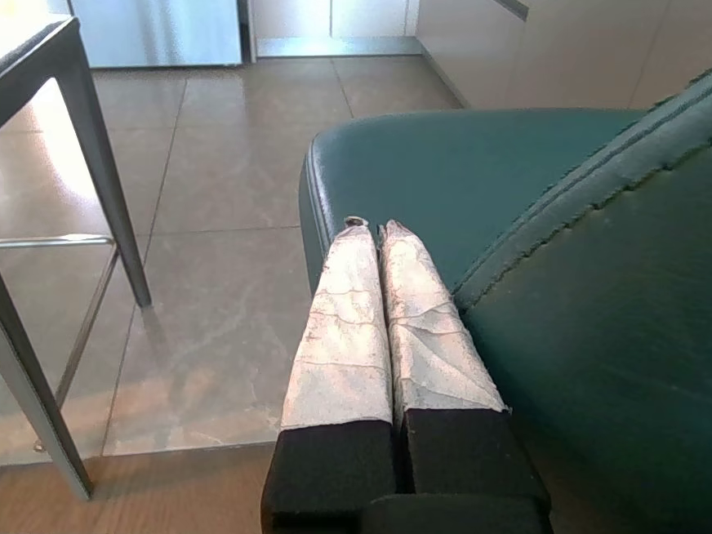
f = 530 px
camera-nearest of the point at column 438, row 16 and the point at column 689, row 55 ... the point at column 689, row 55
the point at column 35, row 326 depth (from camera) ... 1.05 m
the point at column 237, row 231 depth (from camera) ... 1.34 m
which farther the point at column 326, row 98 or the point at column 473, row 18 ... the point at column 326, row 98
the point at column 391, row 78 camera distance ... 2.18 m
